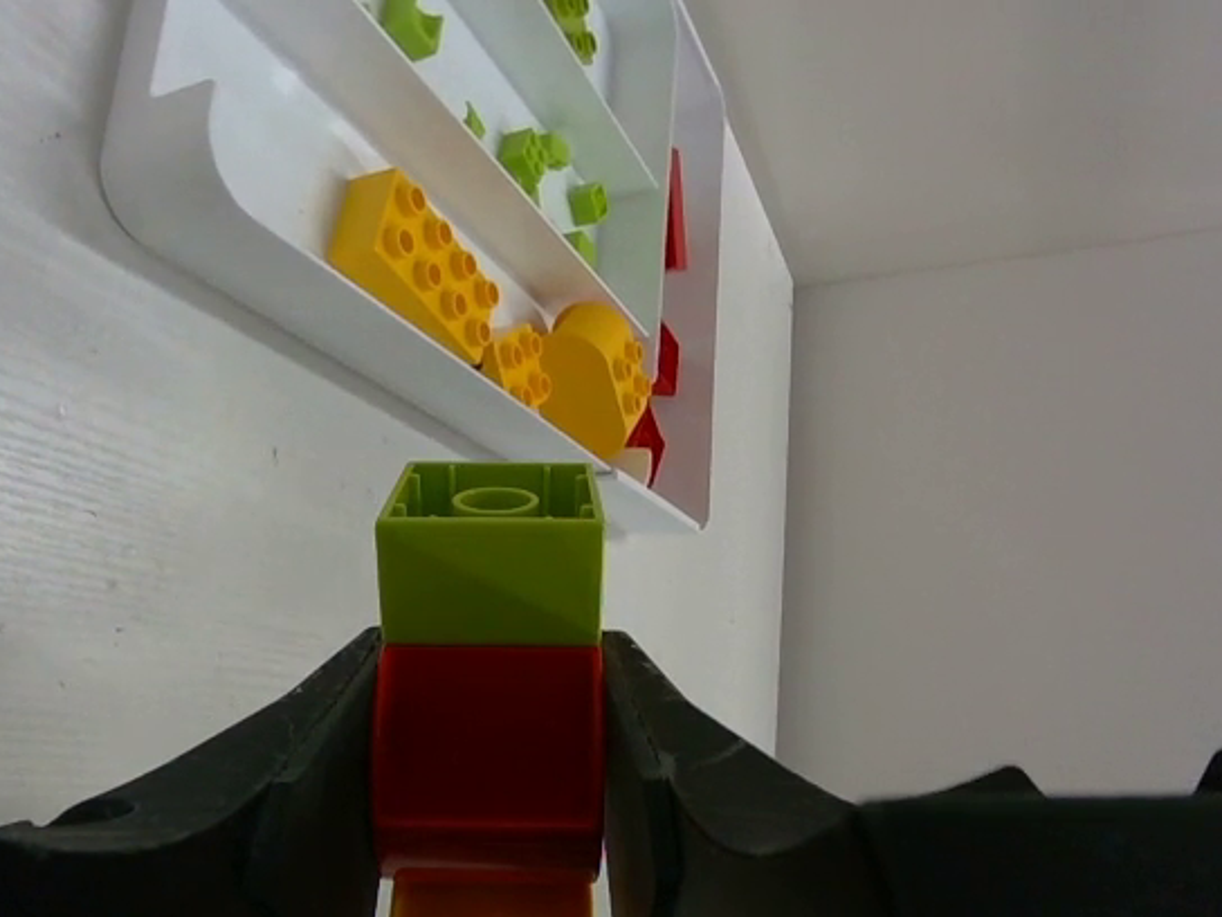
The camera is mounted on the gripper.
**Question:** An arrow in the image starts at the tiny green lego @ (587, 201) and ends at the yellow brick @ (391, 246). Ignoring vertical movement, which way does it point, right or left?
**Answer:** left

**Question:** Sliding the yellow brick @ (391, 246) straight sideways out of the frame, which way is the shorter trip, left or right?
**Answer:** left

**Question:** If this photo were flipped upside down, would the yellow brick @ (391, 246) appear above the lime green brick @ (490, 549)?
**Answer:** no

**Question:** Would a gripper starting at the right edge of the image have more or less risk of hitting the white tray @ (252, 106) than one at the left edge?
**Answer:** less

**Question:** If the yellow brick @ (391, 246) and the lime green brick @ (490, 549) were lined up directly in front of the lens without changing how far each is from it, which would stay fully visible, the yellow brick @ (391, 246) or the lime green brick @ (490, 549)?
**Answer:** the lime green brick

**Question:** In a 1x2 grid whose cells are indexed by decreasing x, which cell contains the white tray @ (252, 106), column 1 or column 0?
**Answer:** column 1

